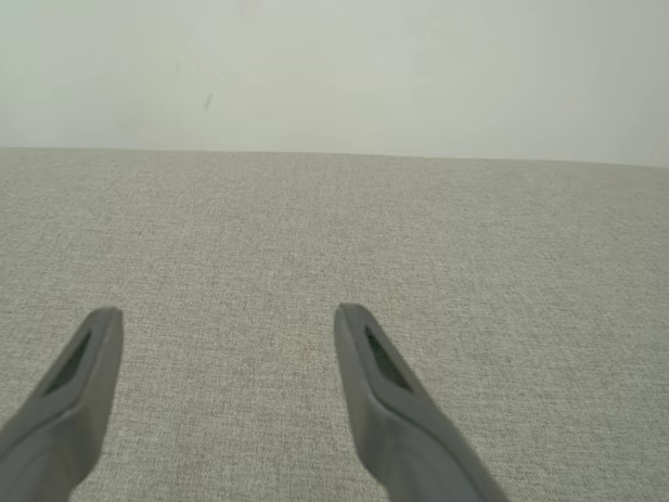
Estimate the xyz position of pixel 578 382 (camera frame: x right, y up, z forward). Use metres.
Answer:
(0.100, -0.055, 0.234)

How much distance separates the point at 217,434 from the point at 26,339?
0.102 meters

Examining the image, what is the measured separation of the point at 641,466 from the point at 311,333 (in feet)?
0.437

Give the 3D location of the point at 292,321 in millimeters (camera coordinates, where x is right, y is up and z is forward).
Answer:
(-20, -33, 245)

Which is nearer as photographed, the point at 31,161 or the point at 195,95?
the point at 31,161

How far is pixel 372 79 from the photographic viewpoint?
0.599m

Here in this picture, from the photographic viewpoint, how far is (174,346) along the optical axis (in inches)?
8.81

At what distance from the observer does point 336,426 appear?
19.9 centimetres

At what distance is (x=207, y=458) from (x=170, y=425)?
2.1 centimetres

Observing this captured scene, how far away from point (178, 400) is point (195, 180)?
21.3 centimetres

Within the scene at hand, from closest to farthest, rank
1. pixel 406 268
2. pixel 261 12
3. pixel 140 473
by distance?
pixel 140 473 < pixel 406 268 < pixel 261 12

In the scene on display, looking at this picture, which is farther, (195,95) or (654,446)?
(195,95)

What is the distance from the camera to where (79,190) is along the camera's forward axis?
34.9 cm

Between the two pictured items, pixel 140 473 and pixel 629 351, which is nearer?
pixel 140 473

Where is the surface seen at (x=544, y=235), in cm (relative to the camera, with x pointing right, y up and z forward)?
(12.2, 0.8, 34.1)

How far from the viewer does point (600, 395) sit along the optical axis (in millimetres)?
229

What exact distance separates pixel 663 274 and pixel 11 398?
0.333m

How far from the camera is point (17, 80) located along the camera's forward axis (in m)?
0.583

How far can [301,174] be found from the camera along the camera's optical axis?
40.5 cm

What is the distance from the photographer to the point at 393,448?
80 mm

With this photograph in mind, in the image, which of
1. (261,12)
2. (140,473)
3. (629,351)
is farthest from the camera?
(261,12)

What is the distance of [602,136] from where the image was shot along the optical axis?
0.634 m

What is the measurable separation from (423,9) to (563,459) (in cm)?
48.4
